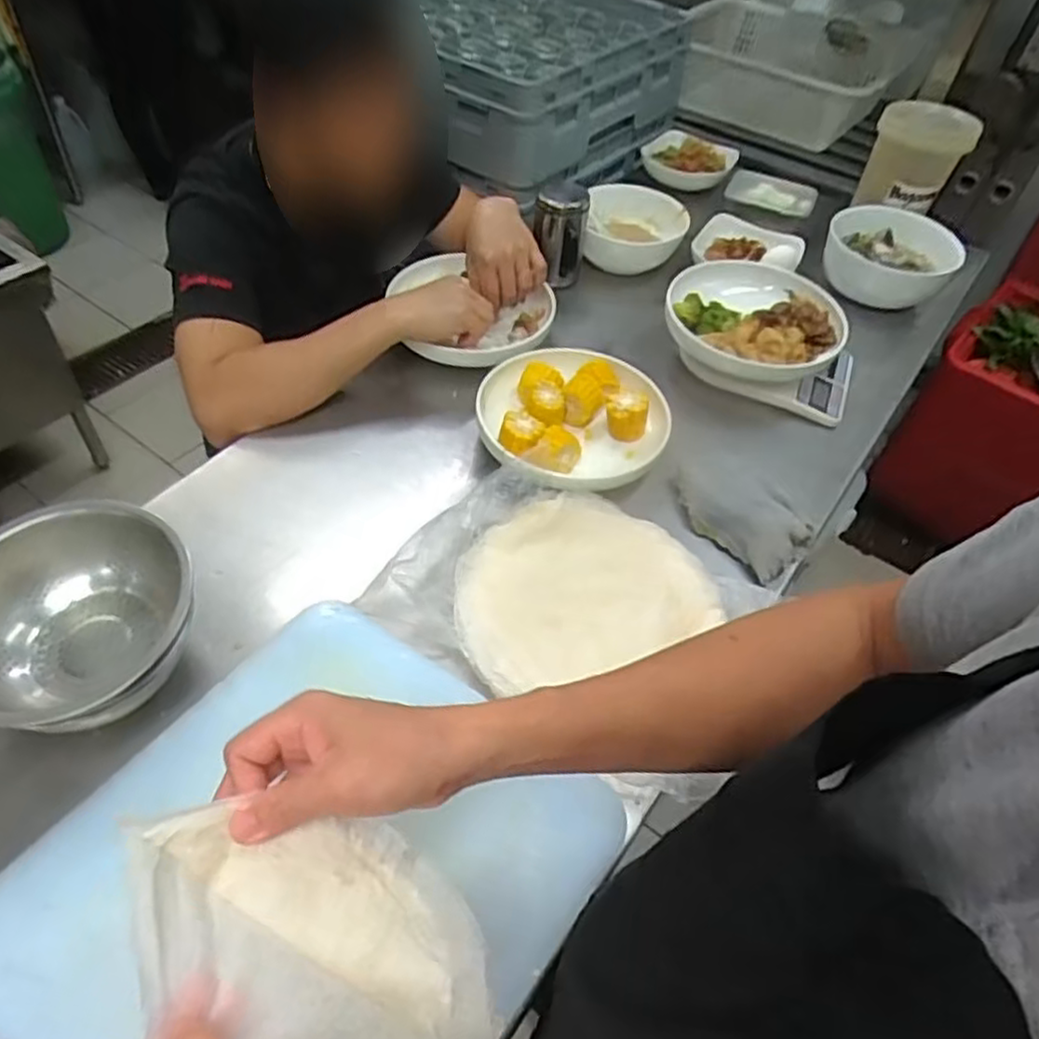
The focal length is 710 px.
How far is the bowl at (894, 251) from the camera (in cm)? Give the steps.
Opposite edges: (822, 258), (965, 258)
True size ≈ 21.1 cm
Size in the image = 965 − 822 = 143 px
Depth = focal length × true size / size in the image = 710 × 21.1 / 143 = 104.8 cm
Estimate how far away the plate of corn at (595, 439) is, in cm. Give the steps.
Opposite edges: (476, 419), (671, 419)
True size ≈ 22.6 cm
Size in the image = 671 − 476 = 195 px
Depth = focal length × true size / size in the image = 710 × 22.6 / 195 = 82.3 cm
